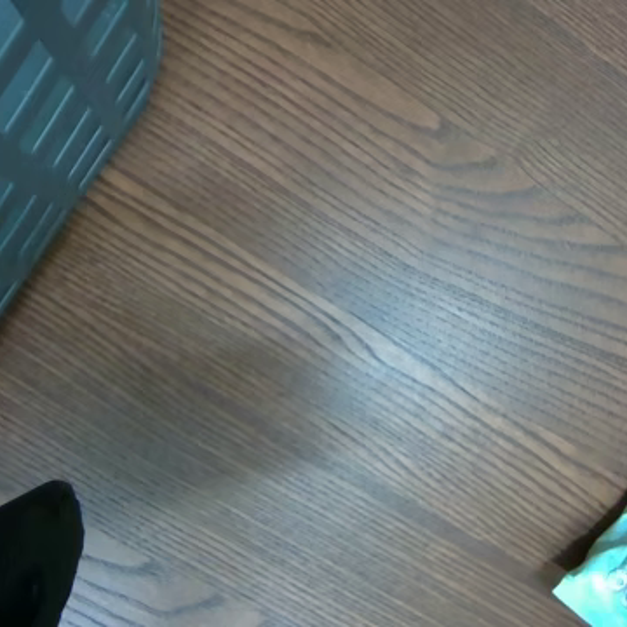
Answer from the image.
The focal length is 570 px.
### What two moves in the plane normal to the approach direction would put the TCP in line with the teal packet seen at (615, 591)?
A: 13.5 cm to the left, 19.7 cm down
B: 13.5 cm to the right, 19.7 cm up
C: 13.5 cm to the left, 19.7 cm up
D: 13.5 cm to the right, 19.7 cm down
D: 13.5 cm to the right, 19.7 cm down

### By how much should the gripper move forward to bring its tips level with the teal packet seen at (615, 591)?
A: 44.1 cm
B: 7.7 cm
C: 13.8 cm
D: 24.6 cm
C: 13.8 cm

